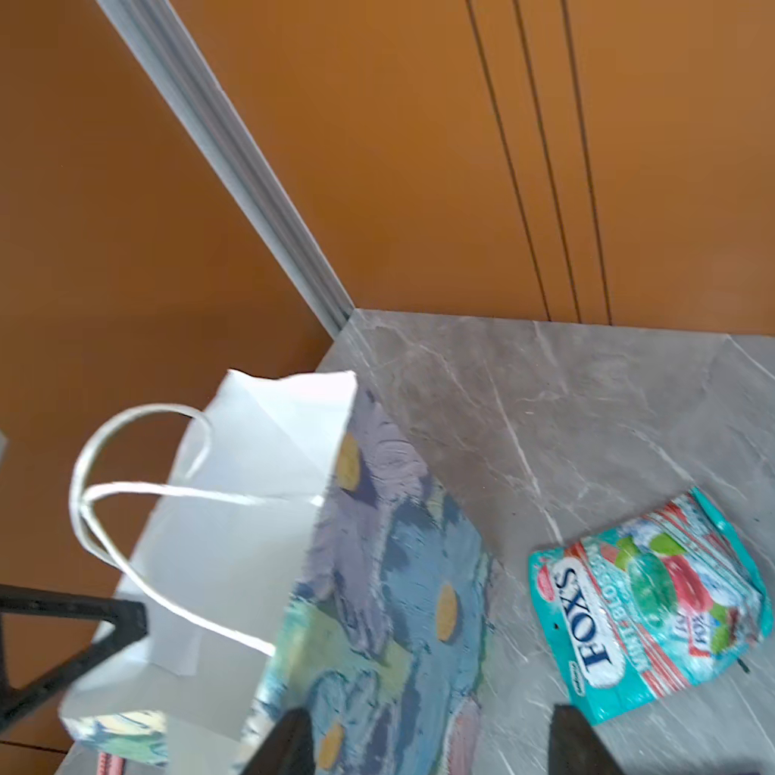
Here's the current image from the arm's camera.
If you stood in front of the camera facing into its lens, which hand would be on the side of the teal packet at column 651, row 601: left or right?
A. left B. right
-> A. left
To get the teal packet at column 651, row 601 out of the picture by the longest sideways route, do I slide it right or left?
A. left B. right
-> A. left
